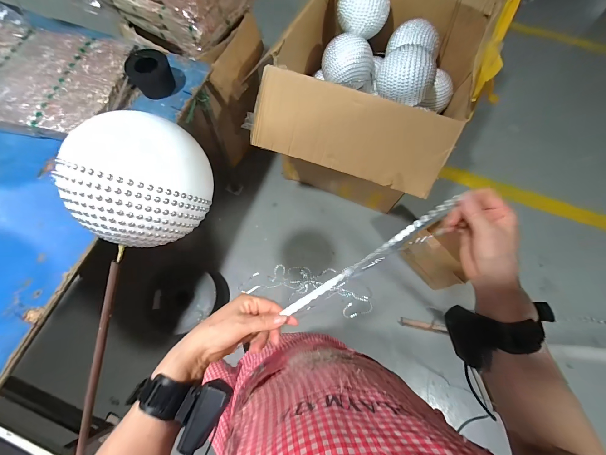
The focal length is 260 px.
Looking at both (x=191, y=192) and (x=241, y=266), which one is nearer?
(x=191, y=192)

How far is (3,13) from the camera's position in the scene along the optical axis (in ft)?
2.839

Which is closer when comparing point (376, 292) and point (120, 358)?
point (120, 358)

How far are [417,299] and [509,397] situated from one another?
101.8 centimetres

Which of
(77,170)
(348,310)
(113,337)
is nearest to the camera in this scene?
(77,170)

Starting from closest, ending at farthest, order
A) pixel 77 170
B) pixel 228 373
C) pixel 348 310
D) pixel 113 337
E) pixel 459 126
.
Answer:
1. pixel 77 170
2. pixel 228 373
3. pixel 459 126
4. pixel 113 337
5. pixel 348 310

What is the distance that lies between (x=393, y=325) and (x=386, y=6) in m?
1.411

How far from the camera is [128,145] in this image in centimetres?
31.5

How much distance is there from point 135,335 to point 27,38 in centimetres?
106.4

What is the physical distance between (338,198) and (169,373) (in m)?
1.215

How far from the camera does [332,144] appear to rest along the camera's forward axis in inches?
35.74

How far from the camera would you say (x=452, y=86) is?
3.765 ft

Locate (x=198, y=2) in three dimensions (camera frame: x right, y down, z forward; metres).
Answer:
(-0.324, -0.701, 0.801)

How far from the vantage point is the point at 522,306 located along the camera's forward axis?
0.284 m

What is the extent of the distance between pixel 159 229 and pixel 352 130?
727 mm

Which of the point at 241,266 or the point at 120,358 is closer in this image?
the point at 120,358

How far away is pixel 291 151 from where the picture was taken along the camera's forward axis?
922 millimetres

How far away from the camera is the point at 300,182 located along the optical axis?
1.508m

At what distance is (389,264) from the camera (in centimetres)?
132.2

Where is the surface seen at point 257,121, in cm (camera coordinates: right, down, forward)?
(-15.7, -36.5, 88.7)

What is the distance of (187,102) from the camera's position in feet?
2.609

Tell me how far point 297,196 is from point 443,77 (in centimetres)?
88.2

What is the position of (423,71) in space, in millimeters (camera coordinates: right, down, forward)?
(413, -534, 880)
